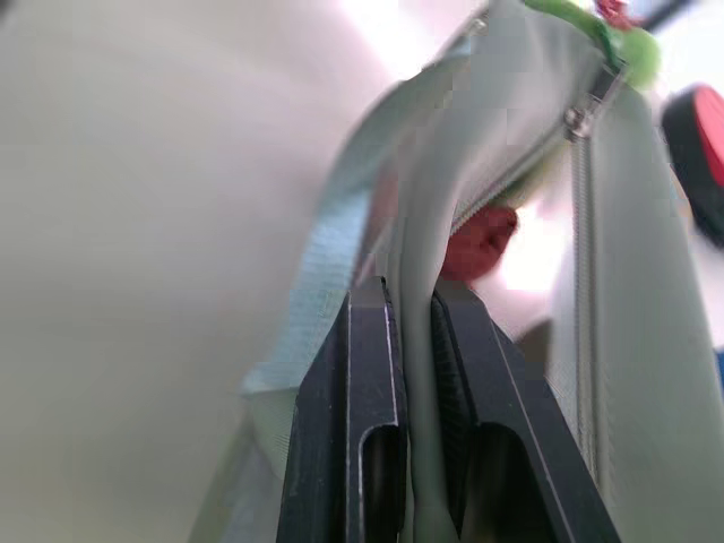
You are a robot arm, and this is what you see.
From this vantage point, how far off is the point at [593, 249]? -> The point at [593, 249] sits about 4.3 in away.
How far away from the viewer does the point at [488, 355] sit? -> Estimated at 2.6 in.
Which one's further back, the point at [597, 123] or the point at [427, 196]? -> The farther one is the point at [597, 123].
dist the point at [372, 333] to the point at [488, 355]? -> Around 0.7 in.
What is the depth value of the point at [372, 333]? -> Its depth is about 2.7 in.
